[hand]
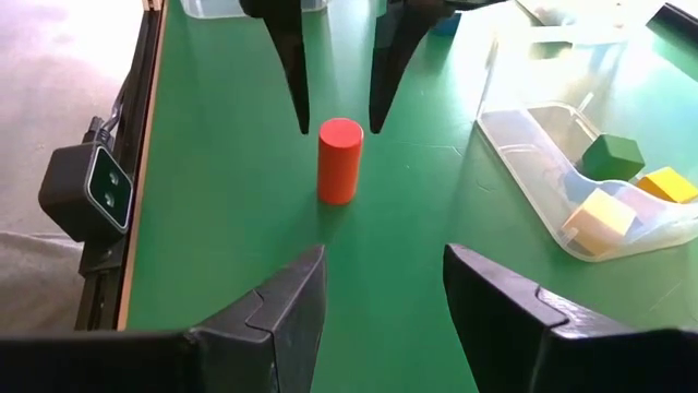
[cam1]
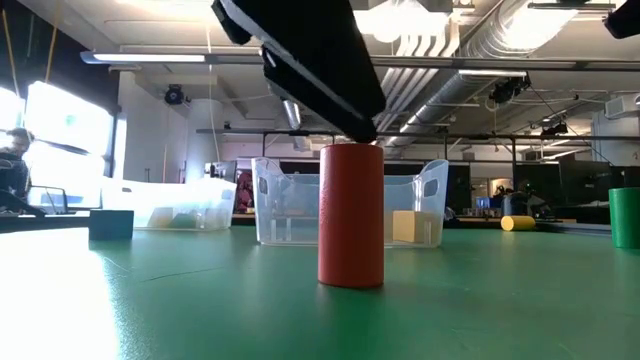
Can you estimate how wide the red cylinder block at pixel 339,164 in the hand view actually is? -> 2.7 centimeters
